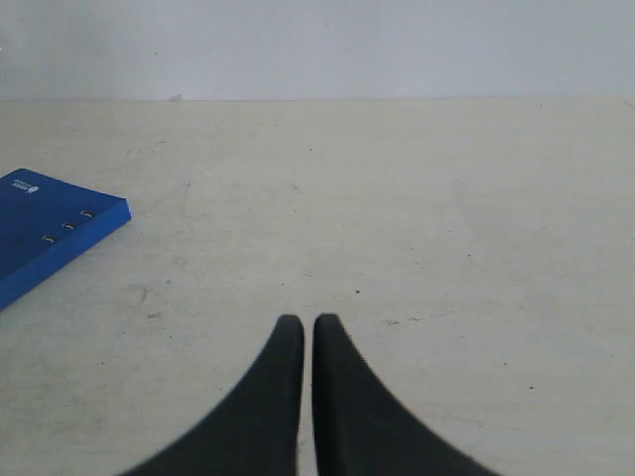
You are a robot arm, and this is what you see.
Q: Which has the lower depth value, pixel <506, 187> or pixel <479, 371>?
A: pixel <479, 371>
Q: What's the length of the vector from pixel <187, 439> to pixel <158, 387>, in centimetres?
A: 25.7
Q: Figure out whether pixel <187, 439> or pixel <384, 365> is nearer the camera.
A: pixel <187, 439>
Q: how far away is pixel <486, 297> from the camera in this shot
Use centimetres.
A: 35.4
